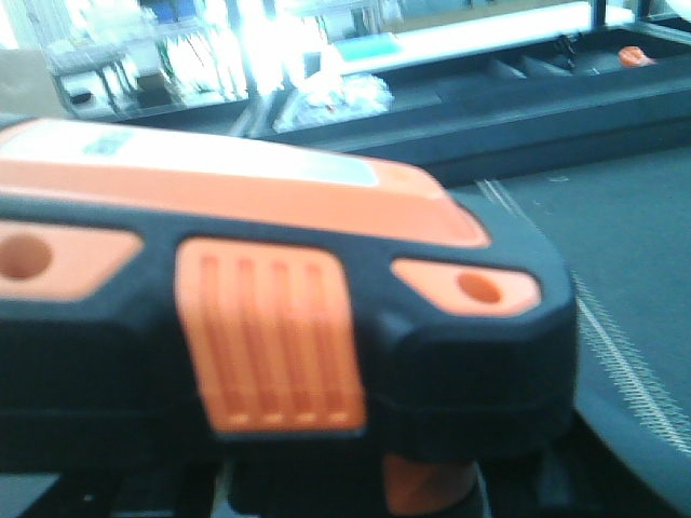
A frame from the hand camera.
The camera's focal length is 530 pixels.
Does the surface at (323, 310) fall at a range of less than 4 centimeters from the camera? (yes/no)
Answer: No.
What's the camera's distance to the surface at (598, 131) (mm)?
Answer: 713 millimeters.
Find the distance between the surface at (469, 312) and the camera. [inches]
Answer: 2.5 inches.
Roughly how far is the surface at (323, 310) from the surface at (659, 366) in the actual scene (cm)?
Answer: 41.9 centimeters.
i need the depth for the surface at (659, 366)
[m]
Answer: 0.400 meters.
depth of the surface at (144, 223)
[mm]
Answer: 67 millimeters.
